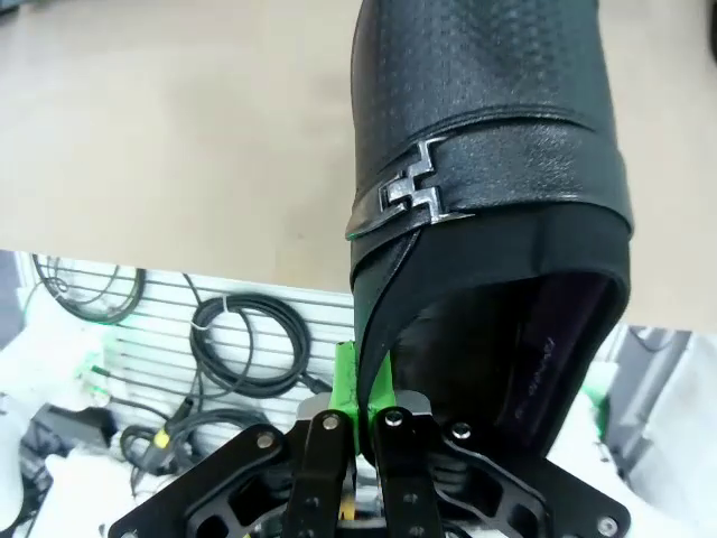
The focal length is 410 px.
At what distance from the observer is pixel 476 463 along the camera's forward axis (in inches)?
3.49

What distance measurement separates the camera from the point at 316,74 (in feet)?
0.985

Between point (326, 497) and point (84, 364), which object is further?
point (84, 364)

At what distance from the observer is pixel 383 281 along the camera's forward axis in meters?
0.097

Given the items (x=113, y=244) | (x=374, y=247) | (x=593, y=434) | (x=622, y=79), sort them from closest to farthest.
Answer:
(x=374, y=247) < (x=622, y=79) < (x=113, y=244) < (x=593, y=434)

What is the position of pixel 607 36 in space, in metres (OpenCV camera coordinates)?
(0.218, -0.214, 0.262)

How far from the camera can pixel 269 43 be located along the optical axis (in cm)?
29.0

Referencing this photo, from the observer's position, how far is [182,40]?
289 millimetres

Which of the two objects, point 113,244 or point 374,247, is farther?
point 113,244

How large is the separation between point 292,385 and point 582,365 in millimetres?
521

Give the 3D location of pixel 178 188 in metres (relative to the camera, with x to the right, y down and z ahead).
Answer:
(-0.168, -0.085, 0.346)

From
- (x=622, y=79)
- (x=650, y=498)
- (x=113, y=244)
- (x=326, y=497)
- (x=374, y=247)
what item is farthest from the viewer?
(x=650, y=498)

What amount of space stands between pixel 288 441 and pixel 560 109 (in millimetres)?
108

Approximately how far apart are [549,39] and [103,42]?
1.294ft

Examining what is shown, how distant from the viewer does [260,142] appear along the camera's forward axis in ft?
1.069

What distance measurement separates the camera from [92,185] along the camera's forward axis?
34.7cm

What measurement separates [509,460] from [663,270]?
391mm

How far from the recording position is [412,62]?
0.095m

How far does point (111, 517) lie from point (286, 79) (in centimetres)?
103.8

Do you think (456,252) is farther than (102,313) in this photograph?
No

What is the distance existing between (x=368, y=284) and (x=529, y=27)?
0.081m

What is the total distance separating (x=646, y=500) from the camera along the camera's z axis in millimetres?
1378

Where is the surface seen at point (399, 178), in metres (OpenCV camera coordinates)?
(0.009, -0.024, 0.095)
